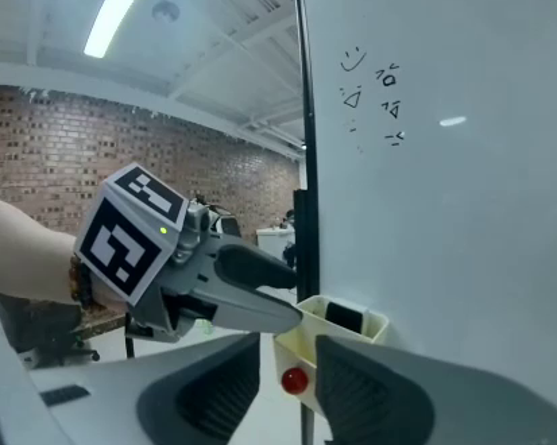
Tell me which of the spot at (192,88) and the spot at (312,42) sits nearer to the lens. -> the spot at (312,42)
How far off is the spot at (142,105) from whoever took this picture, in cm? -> 197 centimeters
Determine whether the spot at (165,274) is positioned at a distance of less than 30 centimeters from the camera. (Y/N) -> Y
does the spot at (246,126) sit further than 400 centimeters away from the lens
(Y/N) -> N
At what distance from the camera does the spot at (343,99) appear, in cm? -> 25 centimeters
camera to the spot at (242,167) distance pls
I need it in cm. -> 335 centimeters
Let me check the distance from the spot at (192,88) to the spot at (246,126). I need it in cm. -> 110 centimeters
